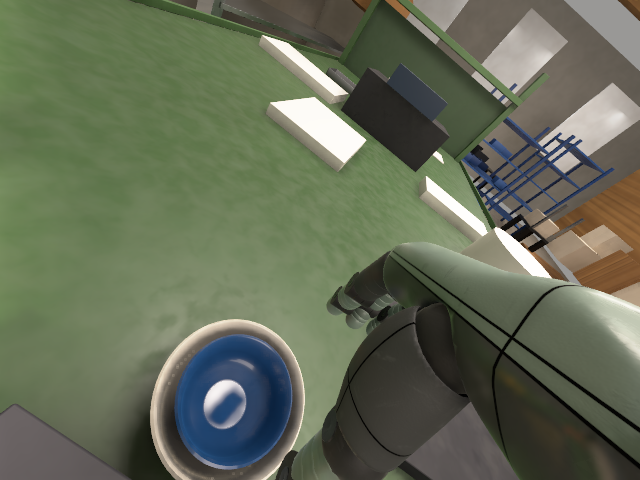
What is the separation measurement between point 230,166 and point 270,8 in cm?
228.6

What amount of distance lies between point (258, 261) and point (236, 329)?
157 millimetres

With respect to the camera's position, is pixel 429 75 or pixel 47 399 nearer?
pixel 47 399

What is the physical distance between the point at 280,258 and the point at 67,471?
0.34 meters

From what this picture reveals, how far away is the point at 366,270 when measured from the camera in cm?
17.7

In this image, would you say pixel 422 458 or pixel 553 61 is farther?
pixel 553 61

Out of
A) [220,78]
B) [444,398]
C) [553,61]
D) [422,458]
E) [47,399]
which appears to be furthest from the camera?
[553,61]

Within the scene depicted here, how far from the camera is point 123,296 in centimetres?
29.1

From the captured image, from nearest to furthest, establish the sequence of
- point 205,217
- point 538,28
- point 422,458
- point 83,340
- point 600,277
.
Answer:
1. point 83,340
2. point 422,458
3. point 205,217
4. point 600,277
5. point 538,28

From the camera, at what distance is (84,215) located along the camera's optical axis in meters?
0.32

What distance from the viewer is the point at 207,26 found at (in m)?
1.09

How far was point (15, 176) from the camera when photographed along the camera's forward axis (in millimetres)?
309

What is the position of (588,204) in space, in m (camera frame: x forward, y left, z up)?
(7.491, -7.791, 1.030)

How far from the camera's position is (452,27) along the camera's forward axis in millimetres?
8281

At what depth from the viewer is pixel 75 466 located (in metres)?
0.15

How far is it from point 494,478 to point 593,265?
5.76m

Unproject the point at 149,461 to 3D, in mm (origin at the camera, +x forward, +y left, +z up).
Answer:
(223, 147, -191)

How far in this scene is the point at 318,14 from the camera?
3.61 m

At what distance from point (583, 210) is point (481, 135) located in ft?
24.96

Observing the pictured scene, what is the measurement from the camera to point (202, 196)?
1.491 ft

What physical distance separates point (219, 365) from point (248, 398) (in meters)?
0.05

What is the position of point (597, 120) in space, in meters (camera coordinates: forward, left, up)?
(6.711, -7.214, 3.107)

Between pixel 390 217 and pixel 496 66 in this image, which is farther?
pixel 496 66
